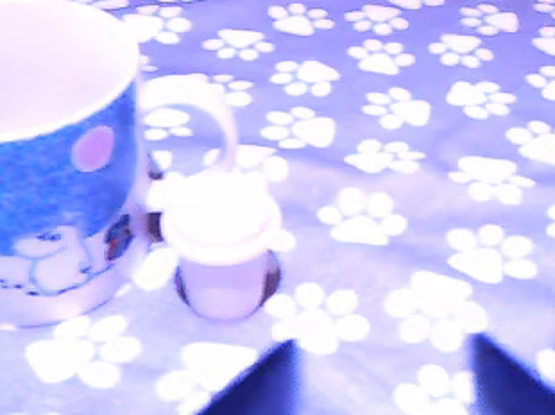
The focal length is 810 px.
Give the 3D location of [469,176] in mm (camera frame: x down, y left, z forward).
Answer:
(-13, -80, 331)

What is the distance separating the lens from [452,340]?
0.267m

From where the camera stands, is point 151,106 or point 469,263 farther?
point 469,263

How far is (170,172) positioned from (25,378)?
0.339 feet

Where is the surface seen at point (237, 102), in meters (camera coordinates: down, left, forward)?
(-0.048, 0.018, 0.373)

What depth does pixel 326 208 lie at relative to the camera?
0.316 m

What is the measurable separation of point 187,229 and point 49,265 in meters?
0.045

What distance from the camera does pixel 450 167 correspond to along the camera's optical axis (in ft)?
1.101

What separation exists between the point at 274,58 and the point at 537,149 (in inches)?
5.45

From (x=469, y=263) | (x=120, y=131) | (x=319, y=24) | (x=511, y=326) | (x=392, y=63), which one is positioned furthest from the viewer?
(x=319, y=24)

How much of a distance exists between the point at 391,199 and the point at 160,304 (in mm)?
100

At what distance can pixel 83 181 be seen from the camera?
243 mm

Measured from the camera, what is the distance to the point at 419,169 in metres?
0.332

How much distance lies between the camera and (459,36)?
1.381ft

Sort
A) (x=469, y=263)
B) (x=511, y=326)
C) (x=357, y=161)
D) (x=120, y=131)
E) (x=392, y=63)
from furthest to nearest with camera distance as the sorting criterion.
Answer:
1. (x=392, y=63)
2. (x=357, y=161)
3. (x=469, y=263)
4. (x=511, y=326)
5. (x=120, y=131)

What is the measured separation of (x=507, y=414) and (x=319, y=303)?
0.598ft

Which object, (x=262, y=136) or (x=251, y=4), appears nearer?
(x=262, y=136)

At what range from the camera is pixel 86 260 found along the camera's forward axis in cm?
26.5

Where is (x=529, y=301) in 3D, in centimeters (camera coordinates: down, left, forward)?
(3.3, -8.8, 27.9)

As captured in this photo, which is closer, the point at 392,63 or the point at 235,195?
the point at 235,195

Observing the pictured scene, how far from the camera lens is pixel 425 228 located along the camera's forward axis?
12.16 inches

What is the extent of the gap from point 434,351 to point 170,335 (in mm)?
87

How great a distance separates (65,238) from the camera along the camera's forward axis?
25.3cm
